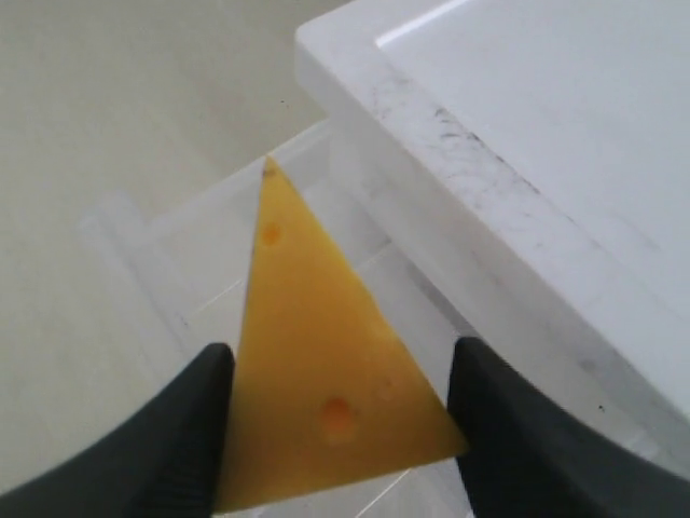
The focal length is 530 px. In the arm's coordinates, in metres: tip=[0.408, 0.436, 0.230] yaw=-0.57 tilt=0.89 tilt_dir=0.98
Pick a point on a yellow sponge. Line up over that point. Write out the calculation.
Yellow sponge: pixel (306, 291)
Spot straight below the gripper: (340, 378)
Gap right in the image ≈ -0.008 m
Gap up in the image ≈ 0.016 m
Image right, in the arm's axes = (cos(yaw), sin(yaw)) = (cos(-0.57), sin(-0.57)) = (0.842, -0.540)
Image up, in the arm's axes = (-sin(yaw), cos(yaw)) = (0.540, 0.842)
Move = gap right * image right + gap up * image up = -0.008 * (0.842, -0.540) + 0.016 * (0.540, 0.842) = (0.002, 0.018) m
Target = tip + move = (0.408, 0.436) + (0.002, 0.018) = (0.410, 0.454) m
Length of the move = sqrt(0.002^2 + 0.018^2) = 0.018 m
Lined up to begin with (within 0.02 m)? 0.018 < 0.02, so yes
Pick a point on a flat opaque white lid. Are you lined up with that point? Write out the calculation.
Flat opaque white lid: pixel (560, 140)
Spot straight below the gripper: (340, 378)
Gap right in the image ≈ 0.064 m
Gap up in the image ≈ 0.071 m
Image right, in the arm's axes = (cos(yaw), sin(yaw)) = (cos(-0.57), sin(-0.57)) = (0.842, -0.540)
Image up, in the arm's axes = (-sin(yaw), cos(yaw)) = (0.540, 0.842)
Move = gap right * image right + gap up * image up = 0.064 * (0.842, -0.540) + 0.071 * (0.540, 0.842) = (0.092, 0.025) m
Target = tip + move = (0.408, 0.436) + (0.092, 0.025) = (0.500, 0.461) m
Length of the move = sqrt(0.092^2 + 0.025^2) = 0.095 m
Lined up (within 0.02 m)? 0.095 >= 0.02, so no
